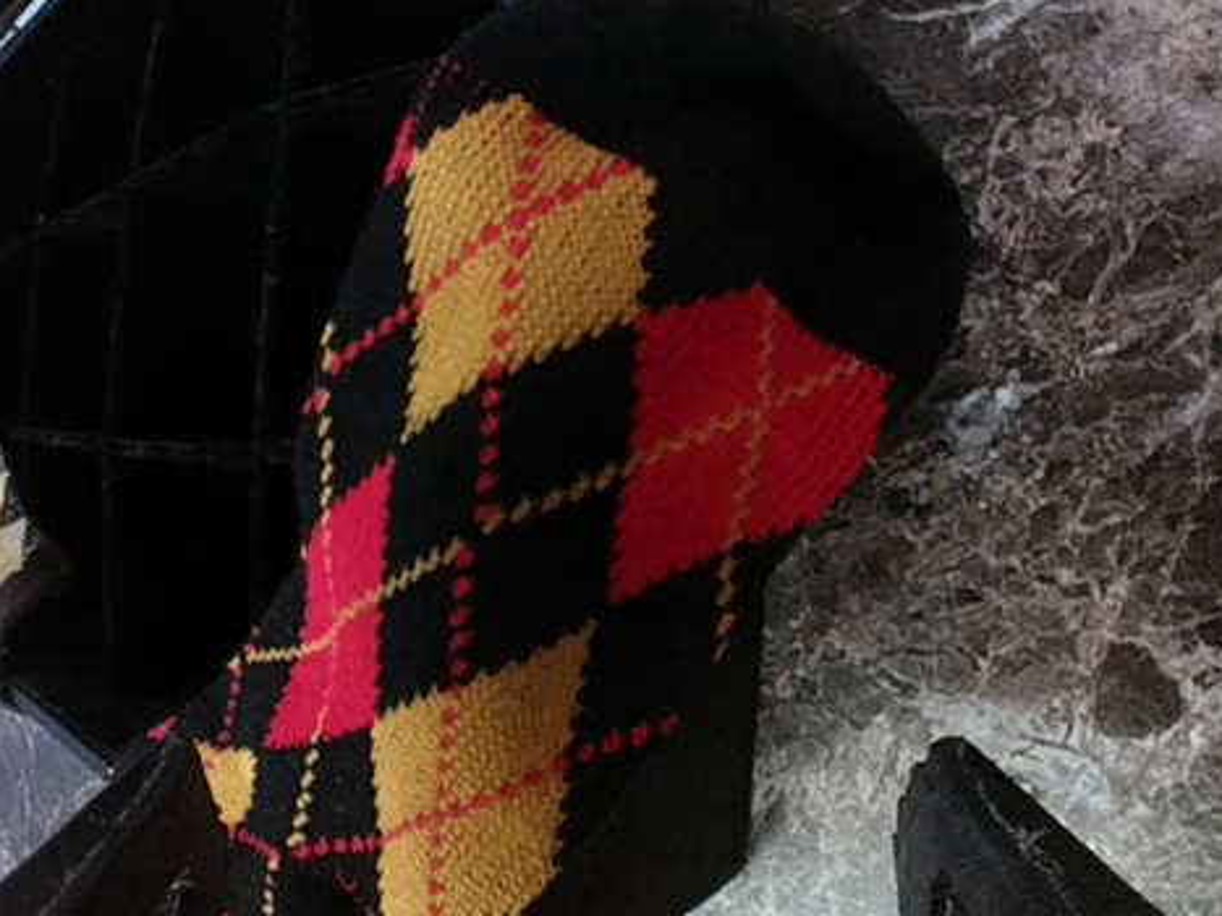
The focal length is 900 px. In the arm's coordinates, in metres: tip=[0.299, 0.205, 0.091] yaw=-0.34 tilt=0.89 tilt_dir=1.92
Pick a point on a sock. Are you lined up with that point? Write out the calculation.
Sock: at (655, 276)
Going straight down, the gripper lands at: (827, 751)
Error right in the picture ≈ 0.010 m, ignoring height (the point only appears left of the landing spot because of the viewpoint)
Error up in the picture ≈ 0.067 m
Picture right, in the arm's axes = (cos(yaw), sin(yaw)) = (cos(-0.34), sin(-0.34)) = (0.943, -0.333)
Picture up, in the arm's axes = (-sin(yaw), cos(yaw)) = (0.333, 0.943)
Move = error right × picture right + error up × picture up = 0.010 × (0.943, -0.333) + 0.067 × (0.333, 0.943) = (0.032, 0.060) m
Goal = tip + move = (0.299, 0.205) + (0.032, 0.060) = (0.331, 0.265) m
Distance to move = √(0.032² + 0.060²) = 0.068 m
Lined up (within 0.02 m)? 0.068 ≥ 0.02, so no
